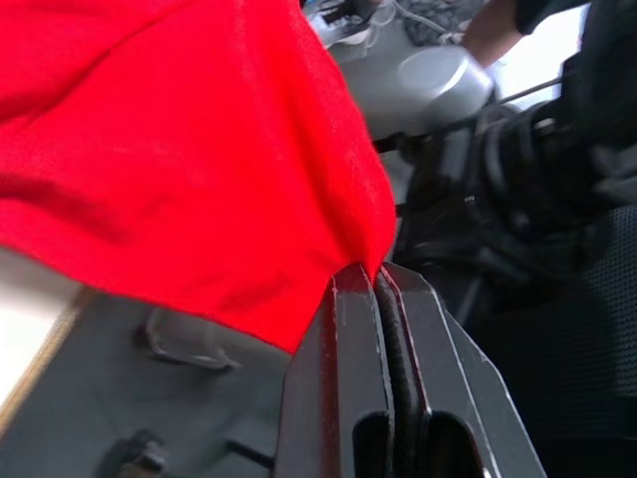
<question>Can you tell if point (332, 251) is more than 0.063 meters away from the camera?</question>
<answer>Yes.</answer>
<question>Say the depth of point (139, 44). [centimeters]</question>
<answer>I'd estimate 12.5 centimeters.</answer>
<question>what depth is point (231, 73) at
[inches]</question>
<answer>Estimated at 4.7 inches.</answer>
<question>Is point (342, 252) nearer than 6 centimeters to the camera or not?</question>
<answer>No.</answer>
